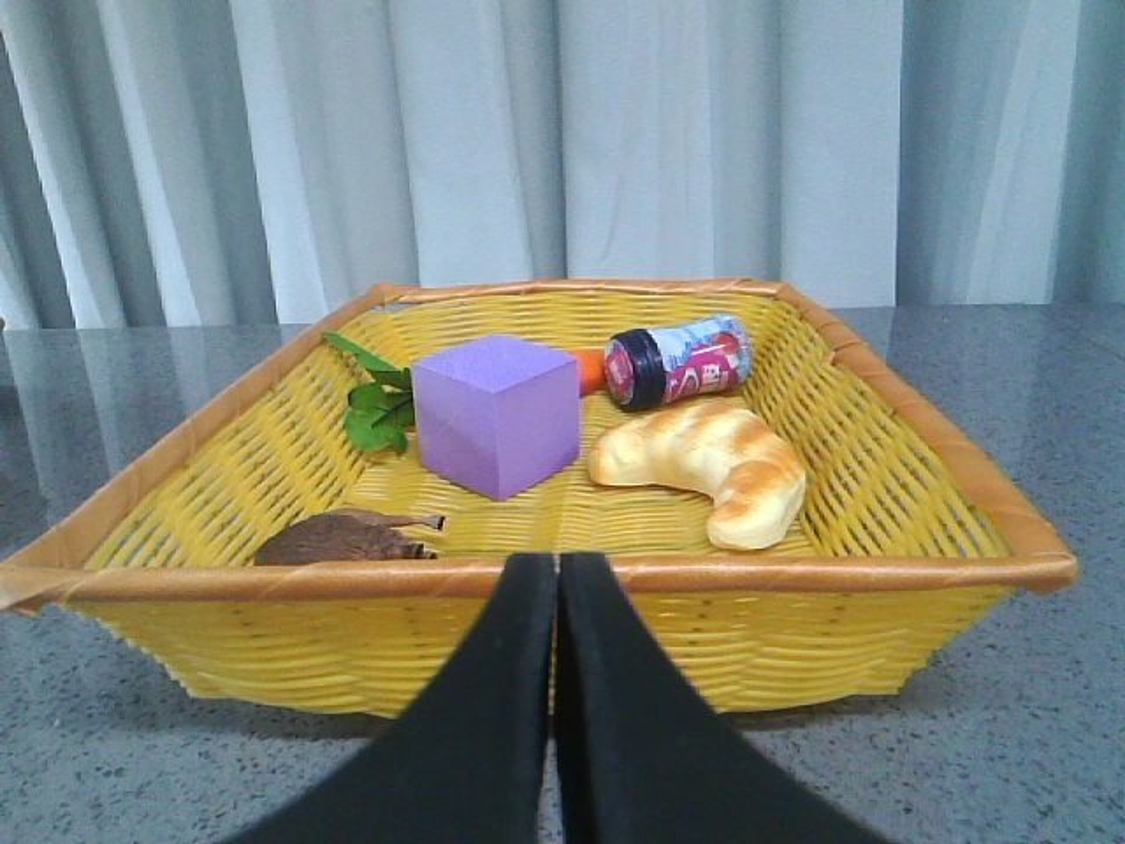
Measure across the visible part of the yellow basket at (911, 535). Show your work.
Physical span: about 28.0 cm
Opposite edges: (85, 503), (1017, 489)
Span in the image = sqrt((1017 - 85)^2 + (503 - 489)^2) = 932 px
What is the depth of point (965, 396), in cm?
53.5
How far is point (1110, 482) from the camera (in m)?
0.42
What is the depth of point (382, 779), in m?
0.06
